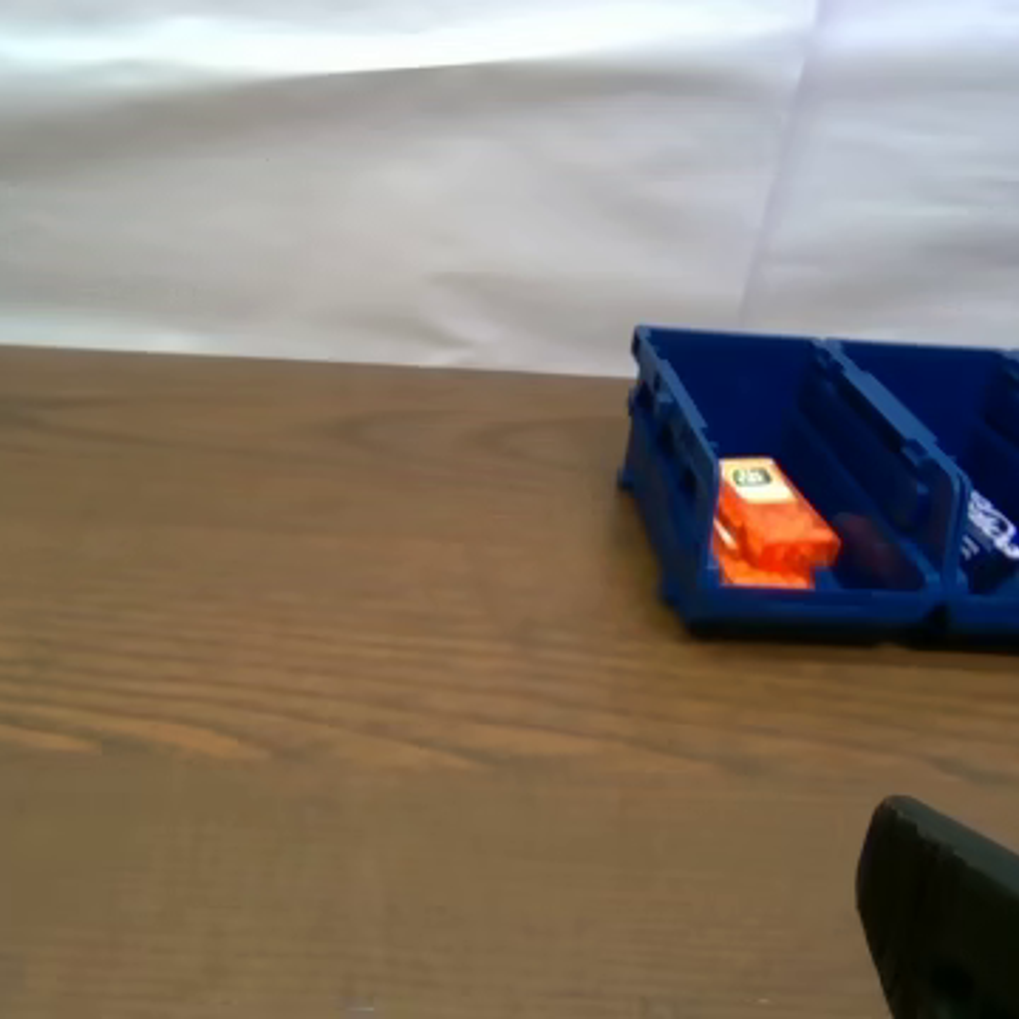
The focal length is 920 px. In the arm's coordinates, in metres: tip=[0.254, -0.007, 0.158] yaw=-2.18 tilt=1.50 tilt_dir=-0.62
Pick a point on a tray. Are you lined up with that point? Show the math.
Tray: pixel (757, 612)
Going straight down, the gripper lands: below the image
Offset right in the image ≈ 0.140 m
Offset up in the image ≈ 0.240 m
Image right, in the arm's axes = (cos(yaw), sin(yaw)) = (cos(-2.18), sin(-2.18)) = (-0.572, -0.820)
Image up, in the arm's axes = (-sin(yaw), cos(yaw)) = (0.820, -0.572)
Move = offset right × image right + offset up × image up = 0.140 × (-0.572, -0.820) + 0.240 × (0.820, -0.572) = (0.117, -0.252) m
Goal = tip + move = (0.254, -0.007) + (0.117, -0.252) = (0.371, -0.259) m
Distance to move = √(0.117² + (-0.252)²) = 0.278 m
Lined up (within 0.02 m)? 0.278 ≥ 0.02, so no
